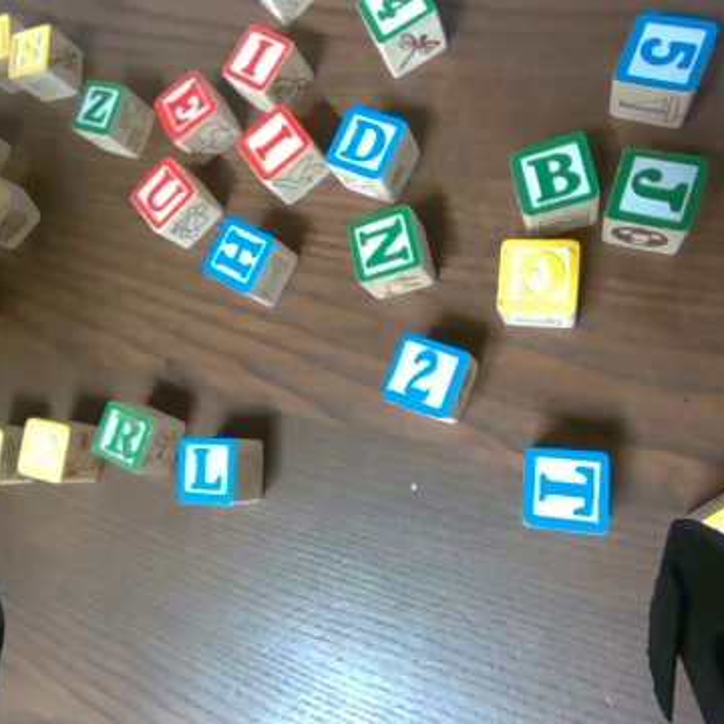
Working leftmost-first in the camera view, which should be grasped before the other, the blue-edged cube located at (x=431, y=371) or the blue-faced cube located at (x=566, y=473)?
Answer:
the blue-edged cube
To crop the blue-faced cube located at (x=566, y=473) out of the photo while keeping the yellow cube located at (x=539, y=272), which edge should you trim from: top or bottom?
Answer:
bottom
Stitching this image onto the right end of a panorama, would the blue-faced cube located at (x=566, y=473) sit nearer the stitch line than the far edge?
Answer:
no
